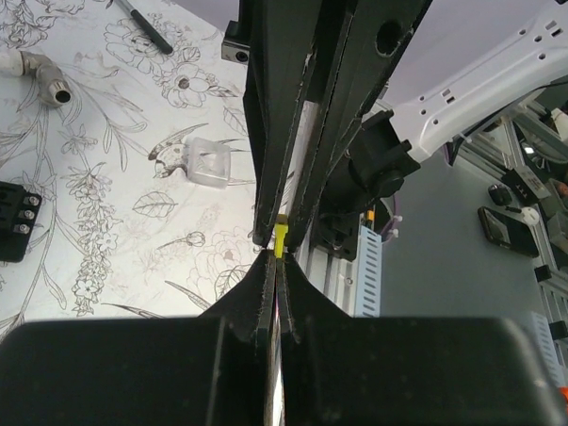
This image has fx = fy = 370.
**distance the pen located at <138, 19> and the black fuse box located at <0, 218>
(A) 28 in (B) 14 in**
(B) 14 in

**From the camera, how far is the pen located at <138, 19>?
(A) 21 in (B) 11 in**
(A) 21 in

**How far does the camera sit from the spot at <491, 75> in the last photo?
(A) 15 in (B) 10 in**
(A) 15 in

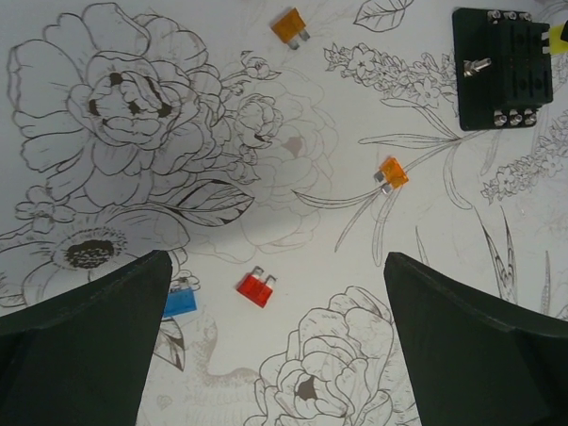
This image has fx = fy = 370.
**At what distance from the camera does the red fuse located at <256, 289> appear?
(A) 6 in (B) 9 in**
(B) 9 in

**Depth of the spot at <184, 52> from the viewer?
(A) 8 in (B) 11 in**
(A) 8 in

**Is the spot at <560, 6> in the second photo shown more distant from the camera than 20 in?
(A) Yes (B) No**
(B) No

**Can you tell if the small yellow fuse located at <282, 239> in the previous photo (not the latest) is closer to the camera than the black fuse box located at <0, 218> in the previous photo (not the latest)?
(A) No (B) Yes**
(B) Yes

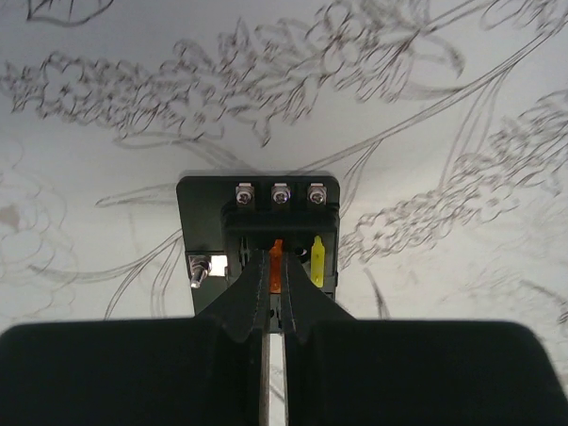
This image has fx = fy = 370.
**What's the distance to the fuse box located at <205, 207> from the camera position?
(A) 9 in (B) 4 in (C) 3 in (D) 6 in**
(D) 6 in

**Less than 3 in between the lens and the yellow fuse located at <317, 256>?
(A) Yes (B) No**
(B) No

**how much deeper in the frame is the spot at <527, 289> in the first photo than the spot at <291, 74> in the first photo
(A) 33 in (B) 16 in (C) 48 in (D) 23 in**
(D) 23 in

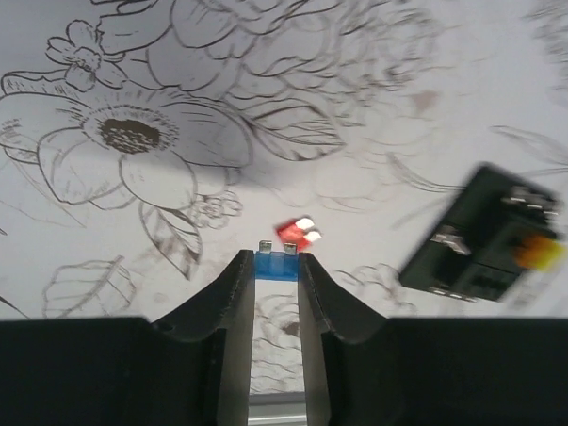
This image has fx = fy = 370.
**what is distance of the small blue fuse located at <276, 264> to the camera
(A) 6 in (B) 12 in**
(A) 6 in

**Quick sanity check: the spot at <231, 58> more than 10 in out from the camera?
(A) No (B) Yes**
(A) No

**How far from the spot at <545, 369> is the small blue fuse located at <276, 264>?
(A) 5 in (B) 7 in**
(A) 5 in

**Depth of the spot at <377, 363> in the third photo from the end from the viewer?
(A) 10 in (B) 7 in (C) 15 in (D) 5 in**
(A) 10 in

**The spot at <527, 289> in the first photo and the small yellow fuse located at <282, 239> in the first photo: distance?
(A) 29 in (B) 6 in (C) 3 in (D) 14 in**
(A) 29 in

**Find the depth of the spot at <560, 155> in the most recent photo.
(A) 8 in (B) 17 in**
(A) 8 in

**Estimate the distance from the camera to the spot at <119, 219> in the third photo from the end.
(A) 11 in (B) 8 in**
(B) 8 in

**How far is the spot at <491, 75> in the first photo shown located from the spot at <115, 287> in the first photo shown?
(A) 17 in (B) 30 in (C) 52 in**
(A) 17 in

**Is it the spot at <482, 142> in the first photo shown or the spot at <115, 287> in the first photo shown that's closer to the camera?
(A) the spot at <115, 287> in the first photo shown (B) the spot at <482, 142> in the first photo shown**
(A) the spot at <115, 287> in the first photo shown

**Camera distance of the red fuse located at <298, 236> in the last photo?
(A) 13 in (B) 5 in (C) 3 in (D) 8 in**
(D) 8 in

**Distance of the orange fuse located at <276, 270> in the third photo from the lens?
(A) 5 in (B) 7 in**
(A) 5 in

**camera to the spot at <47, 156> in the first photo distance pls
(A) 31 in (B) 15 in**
(B) 15 in

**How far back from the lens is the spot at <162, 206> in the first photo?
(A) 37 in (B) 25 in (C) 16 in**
(C) 16 in

